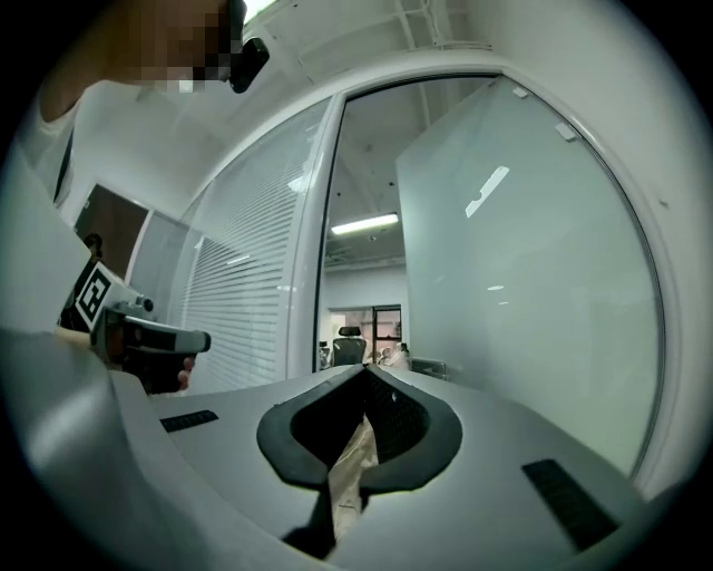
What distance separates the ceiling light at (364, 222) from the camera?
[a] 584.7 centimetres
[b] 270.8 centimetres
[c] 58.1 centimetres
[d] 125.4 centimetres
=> b
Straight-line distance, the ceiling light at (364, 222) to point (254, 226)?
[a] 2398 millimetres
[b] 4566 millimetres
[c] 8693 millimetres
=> a
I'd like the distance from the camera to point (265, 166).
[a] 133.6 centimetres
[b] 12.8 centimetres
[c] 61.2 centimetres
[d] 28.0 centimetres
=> c
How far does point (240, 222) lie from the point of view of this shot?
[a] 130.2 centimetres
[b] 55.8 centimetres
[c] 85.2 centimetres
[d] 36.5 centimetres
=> b
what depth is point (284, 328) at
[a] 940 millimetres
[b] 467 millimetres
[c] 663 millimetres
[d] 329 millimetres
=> d
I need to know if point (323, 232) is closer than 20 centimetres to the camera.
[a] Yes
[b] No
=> b
